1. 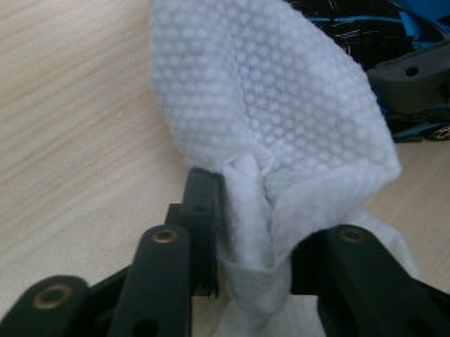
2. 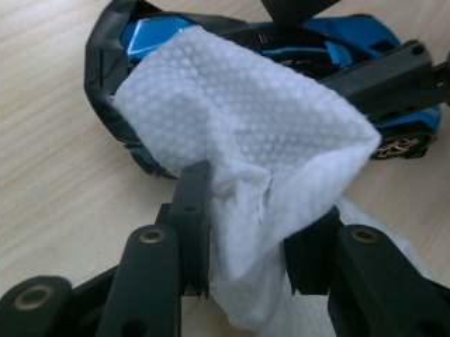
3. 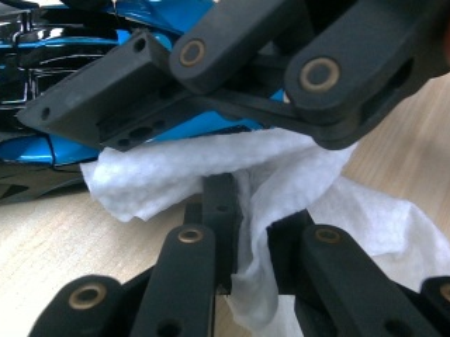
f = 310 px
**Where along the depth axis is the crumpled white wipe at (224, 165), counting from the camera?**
3.3 inches

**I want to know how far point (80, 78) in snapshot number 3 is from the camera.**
2.4 inches

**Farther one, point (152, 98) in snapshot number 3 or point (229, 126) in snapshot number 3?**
point (229, 126) in snapshot number 3

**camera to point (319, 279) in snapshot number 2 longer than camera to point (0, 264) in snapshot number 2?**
no

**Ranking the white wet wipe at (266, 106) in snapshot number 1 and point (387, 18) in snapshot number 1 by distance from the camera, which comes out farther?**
point (387, 18) in snapshot number 1

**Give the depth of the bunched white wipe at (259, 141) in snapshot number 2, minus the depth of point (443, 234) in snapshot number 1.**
-1.6 inches

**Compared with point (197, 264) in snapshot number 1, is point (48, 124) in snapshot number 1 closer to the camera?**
no

